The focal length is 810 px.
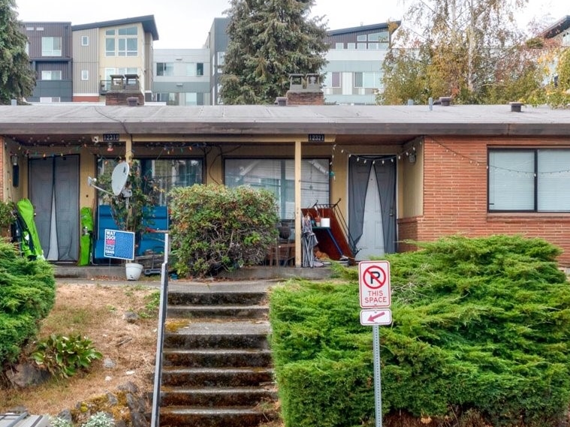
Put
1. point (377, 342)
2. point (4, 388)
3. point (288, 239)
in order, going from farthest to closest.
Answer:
point (288, 239) → point (4, 388) → point (377, 342)

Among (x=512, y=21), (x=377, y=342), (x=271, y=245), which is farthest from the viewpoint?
(x=512, y=21)

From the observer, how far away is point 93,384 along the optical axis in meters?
9.00

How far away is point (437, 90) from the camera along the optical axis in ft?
98.3

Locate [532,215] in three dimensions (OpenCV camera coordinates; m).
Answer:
(4.56, 0.06, 15.58)

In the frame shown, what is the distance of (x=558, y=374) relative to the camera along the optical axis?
836cm

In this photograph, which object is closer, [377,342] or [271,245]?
[377,342]

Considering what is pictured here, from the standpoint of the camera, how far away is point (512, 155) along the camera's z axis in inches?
619

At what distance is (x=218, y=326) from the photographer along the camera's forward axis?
10626 millimetres

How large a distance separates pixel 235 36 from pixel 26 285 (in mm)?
29021

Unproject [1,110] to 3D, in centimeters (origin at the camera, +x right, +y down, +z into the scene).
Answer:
(-625, -228, 1764)

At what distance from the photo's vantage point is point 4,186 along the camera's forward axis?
15.0 m

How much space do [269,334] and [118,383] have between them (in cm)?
199

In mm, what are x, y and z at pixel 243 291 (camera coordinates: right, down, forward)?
(-616, 1156, 11966)

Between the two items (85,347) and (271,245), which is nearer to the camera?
(85,347)

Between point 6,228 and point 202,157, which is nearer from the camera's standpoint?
point 6,228

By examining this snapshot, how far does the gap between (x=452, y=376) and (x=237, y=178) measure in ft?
32.4

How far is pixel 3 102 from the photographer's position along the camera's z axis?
32051 mm

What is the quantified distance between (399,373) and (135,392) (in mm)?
2954

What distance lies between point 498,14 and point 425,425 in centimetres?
2389

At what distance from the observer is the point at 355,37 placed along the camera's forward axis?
6099 centimetres

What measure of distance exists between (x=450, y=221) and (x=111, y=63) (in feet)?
140

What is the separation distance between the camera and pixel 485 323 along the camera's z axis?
8.89 meters
